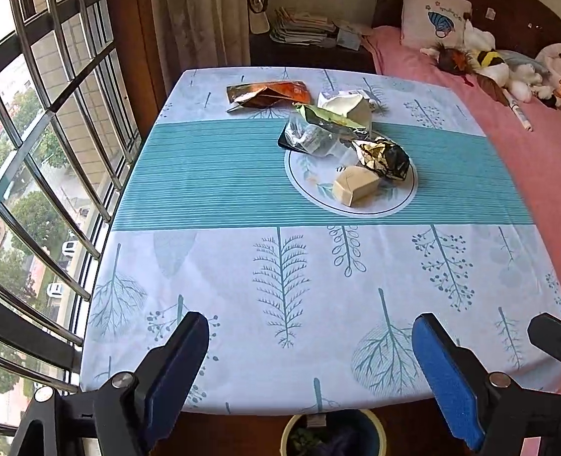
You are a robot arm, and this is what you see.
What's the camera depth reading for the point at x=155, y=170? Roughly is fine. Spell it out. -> seventeen inches
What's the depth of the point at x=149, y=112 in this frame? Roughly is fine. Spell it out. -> thirty-six inches
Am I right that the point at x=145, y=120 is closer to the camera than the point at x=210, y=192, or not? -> no
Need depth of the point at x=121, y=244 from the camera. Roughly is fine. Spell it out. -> fourteen inches
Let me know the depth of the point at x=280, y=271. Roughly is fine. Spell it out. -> fourteen inches
